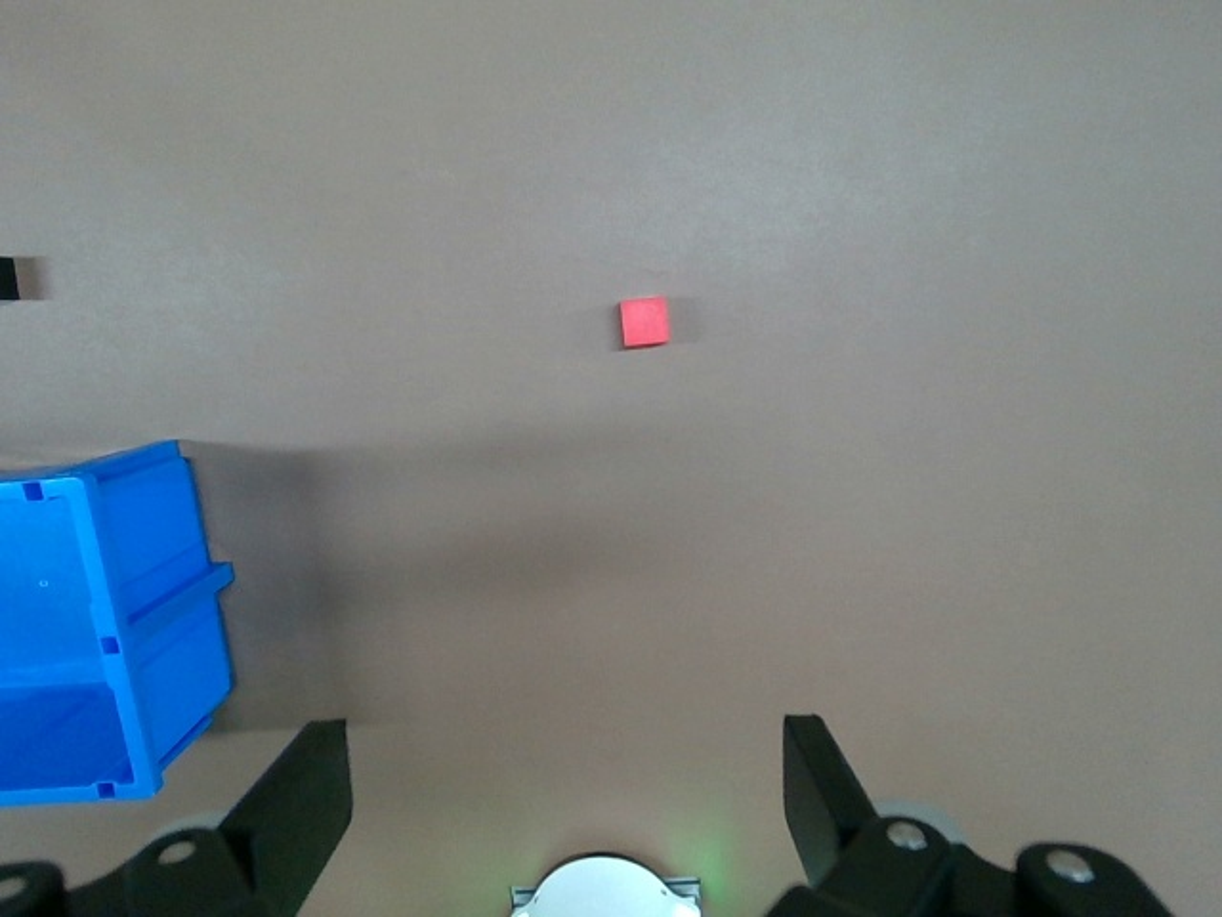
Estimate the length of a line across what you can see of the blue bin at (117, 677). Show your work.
Real size ≈ 25.3 cm
Edges: (116, 455), (116, 797)
Apparent size = 797 - 455 = 342 px
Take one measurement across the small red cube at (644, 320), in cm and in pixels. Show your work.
Real size ≈ 3.8 cm
Edges: (642, 298), (648, 347)
Apparent size = √((648 - 642)² + (347 - 298)²) = 49 px
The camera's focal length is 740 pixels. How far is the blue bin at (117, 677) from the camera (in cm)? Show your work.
Depth = focal length · real size / apparent size = 740 · 25.3 / 342 = 54.7 cm
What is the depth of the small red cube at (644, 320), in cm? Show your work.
Depth = focal length · real size / apparent size = 740 · 3.8 / 49 = 57.4 cm
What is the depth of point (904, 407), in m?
0.611
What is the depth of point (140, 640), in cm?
54.0
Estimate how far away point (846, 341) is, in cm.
60.2
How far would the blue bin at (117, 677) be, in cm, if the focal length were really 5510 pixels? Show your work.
Depth = focal length · real size / apparent size = 5510 · 25.3 / 342 = 407.6 cm
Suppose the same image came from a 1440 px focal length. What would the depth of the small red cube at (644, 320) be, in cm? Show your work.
Depth = focal length · real size / apparent size = 1440 · 3.8 / 49 = 111.7 cm
